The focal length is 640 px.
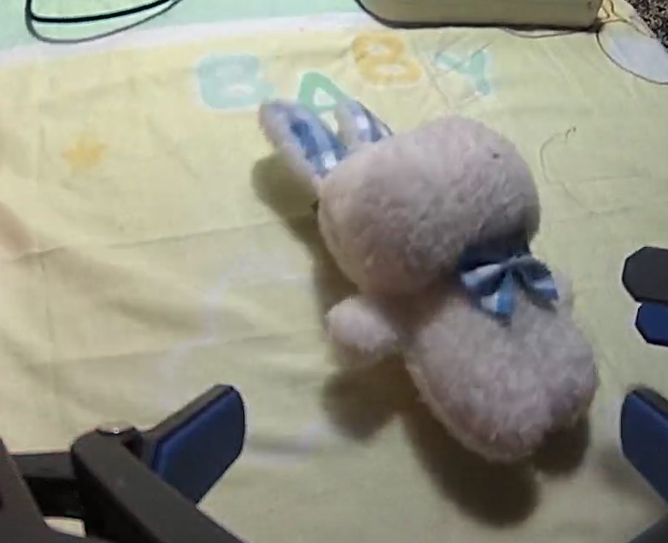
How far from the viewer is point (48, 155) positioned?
26.6cm

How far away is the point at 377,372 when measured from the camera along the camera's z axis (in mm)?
232

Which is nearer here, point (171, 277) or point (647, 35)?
point (171, 277)

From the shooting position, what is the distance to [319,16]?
1.135 feet

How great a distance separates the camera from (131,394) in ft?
0.702

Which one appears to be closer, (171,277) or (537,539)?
(537,539)

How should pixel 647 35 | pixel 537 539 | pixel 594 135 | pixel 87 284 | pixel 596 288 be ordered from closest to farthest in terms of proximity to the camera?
1. pixel 537 539
2. pixel 87 284
3. pixel 596 288
4. pixel 594 135
5. pixel 647 35

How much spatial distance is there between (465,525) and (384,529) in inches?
1.10

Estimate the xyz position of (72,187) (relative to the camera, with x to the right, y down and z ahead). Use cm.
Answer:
(-11.5, -3.5, 25.8)

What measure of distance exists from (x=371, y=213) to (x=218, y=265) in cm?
7.9

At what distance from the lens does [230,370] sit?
22.4 centimetres

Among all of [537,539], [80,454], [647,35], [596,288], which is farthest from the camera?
[647,35]

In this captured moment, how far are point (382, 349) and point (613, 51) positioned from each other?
0.953ft

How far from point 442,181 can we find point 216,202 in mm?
108

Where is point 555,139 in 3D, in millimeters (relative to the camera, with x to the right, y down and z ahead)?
(116, -70, 315)

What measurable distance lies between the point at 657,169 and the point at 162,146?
25.9cm

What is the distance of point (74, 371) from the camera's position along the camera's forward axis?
21.5 centimetres

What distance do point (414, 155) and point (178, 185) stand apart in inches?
4.52

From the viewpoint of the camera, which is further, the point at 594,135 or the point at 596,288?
the point at 594,135

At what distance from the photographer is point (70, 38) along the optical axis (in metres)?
0.310

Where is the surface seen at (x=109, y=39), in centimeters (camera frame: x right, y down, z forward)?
(-12.5, -12.1, 31.3)

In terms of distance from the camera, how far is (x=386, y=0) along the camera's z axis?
13.38 inches

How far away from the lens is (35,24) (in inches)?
12.36
